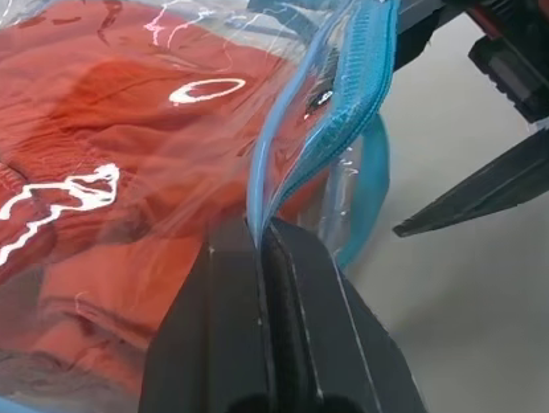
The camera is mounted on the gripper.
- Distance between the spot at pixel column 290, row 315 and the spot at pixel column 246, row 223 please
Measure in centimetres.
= 2.4
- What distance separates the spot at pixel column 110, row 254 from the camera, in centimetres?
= 13.7
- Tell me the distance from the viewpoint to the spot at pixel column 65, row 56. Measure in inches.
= 7.2
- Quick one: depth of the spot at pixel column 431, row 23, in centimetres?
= 18.3
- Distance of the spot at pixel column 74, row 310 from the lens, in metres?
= 0.127
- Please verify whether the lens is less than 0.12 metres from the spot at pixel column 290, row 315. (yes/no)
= Yes.
